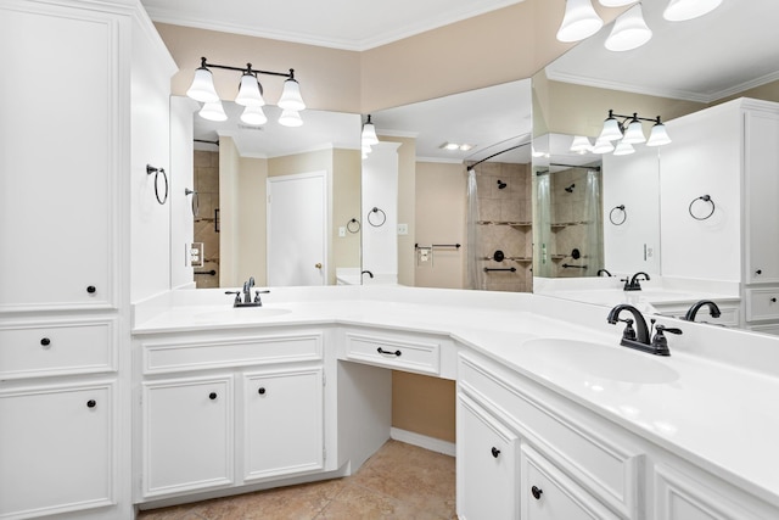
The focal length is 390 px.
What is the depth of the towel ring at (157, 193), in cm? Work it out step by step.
Endpoints: (150, 164), (164, 204)
True size ~ 20.5 cm
Size in the image = sqrt((164 - 150)**2 + (204 - 164)**2) = 42 px
Distance from the camera = focal length * true size / size in the image = 390 * 20.5 / 42 = 190.4 cm
